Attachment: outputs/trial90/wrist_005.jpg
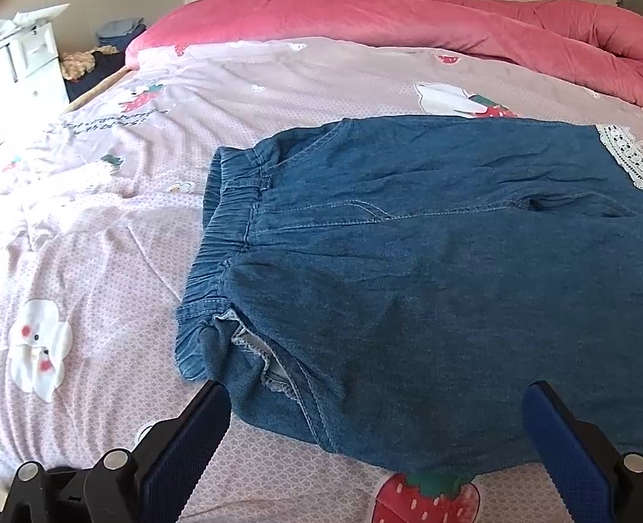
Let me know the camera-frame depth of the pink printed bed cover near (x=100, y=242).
Around 28.5 cm
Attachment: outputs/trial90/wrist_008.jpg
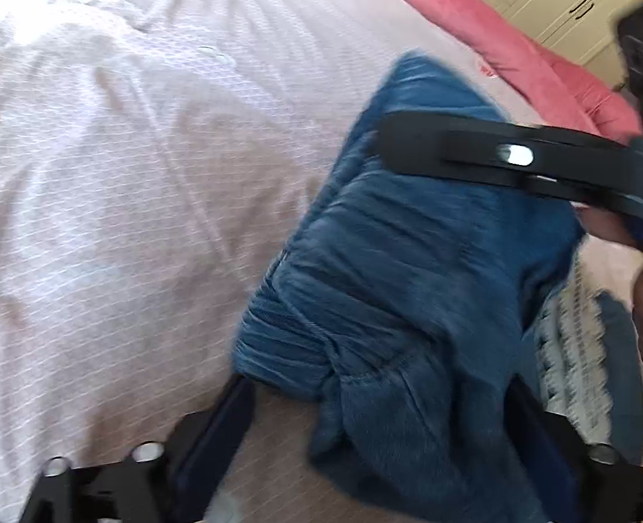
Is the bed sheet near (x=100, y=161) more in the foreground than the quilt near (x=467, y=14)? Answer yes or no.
Yes
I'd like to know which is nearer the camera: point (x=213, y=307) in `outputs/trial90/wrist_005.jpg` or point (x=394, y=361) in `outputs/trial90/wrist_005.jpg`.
Point (x=394, y=361) in `outputs/trial90/wrist_005.jpg`
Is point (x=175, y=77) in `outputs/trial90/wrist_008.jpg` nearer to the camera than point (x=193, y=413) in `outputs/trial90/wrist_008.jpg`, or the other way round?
Point (x=193, y=413) in `outputs/trial90/wrist_008.jpg`
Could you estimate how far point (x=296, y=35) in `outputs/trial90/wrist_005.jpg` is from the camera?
Around 66.9 cm
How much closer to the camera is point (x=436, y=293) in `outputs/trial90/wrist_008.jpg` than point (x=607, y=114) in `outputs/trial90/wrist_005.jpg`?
34.2 cm
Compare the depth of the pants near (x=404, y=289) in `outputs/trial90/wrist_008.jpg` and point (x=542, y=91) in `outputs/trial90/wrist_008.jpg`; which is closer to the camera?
The pants near (x=404, y=289) in `outputs/trial90/wrist_008.jpg`
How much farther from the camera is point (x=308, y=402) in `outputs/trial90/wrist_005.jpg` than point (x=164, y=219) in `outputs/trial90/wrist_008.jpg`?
2.4 cm
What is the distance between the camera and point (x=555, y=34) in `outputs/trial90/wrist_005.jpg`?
Around 57.8 cm
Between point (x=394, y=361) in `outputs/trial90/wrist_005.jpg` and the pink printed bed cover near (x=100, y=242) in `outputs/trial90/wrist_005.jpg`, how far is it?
Around 27.3 cm
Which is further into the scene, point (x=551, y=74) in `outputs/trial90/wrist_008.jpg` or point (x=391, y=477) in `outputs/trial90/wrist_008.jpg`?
Point (x=551, y=74) in `outputs/trial90/wrist_008.jpg`
